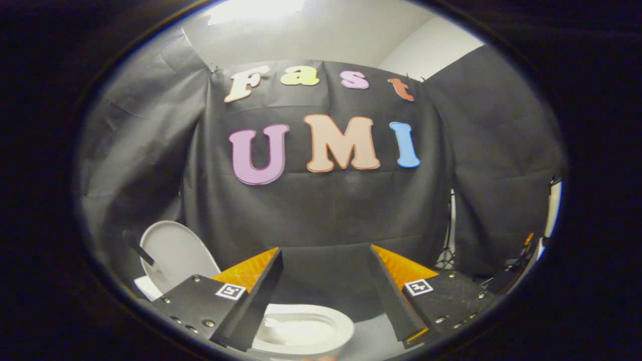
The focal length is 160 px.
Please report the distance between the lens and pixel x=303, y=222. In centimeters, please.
71.3
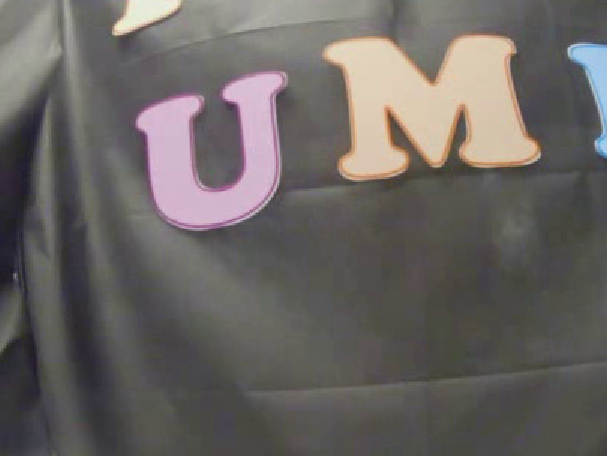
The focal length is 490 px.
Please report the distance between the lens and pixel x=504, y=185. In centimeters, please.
82.1
